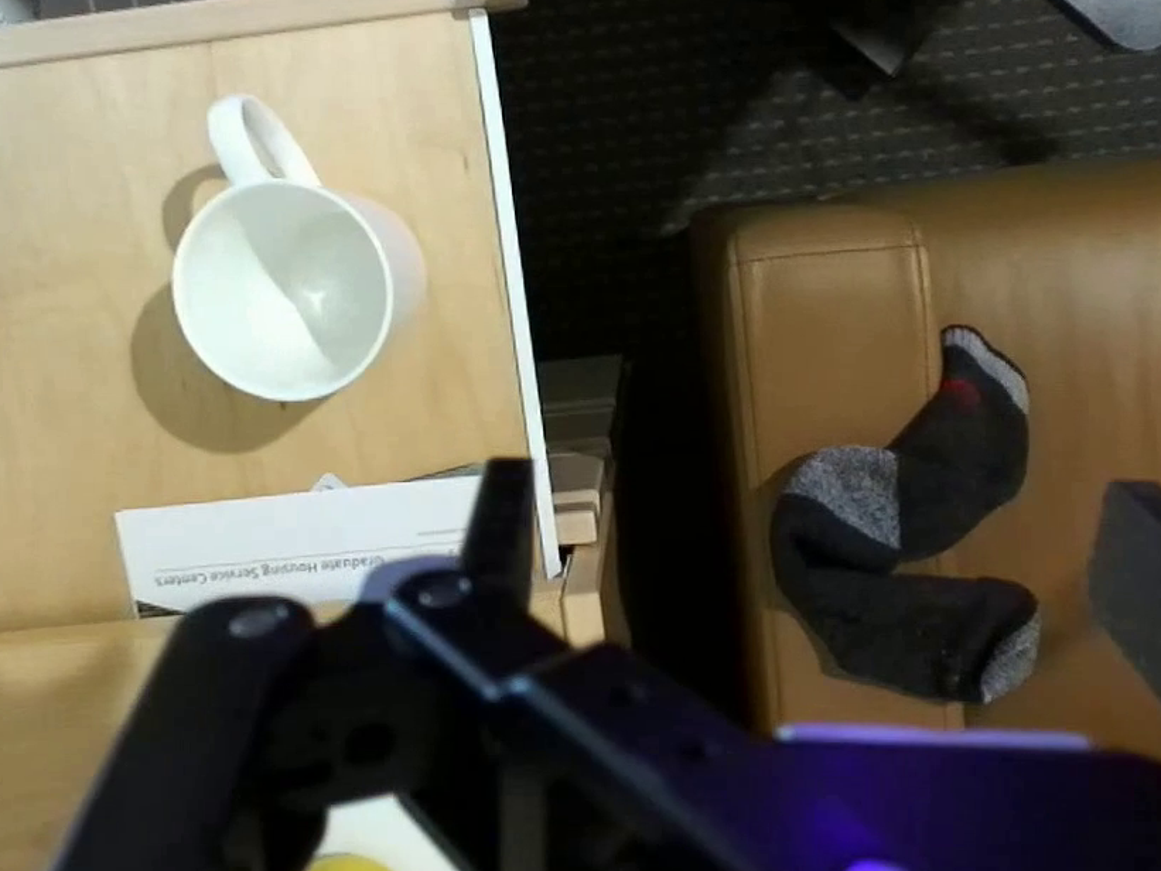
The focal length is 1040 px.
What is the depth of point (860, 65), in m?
1.178
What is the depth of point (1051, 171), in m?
0.782
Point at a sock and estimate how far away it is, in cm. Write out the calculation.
Position in the image: (878, 505)
Opposite edges: (773, 523), (989, 513)
Apparent size = √((989 − 773)² + (523 − 513)²) = 216 px
Physical size ≈ 11.6 cm
Distance = focal length × physical size ÷ apparent size = 1040 × 11.6 ÷ 216 = 55.9 cm
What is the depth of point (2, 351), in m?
0.551
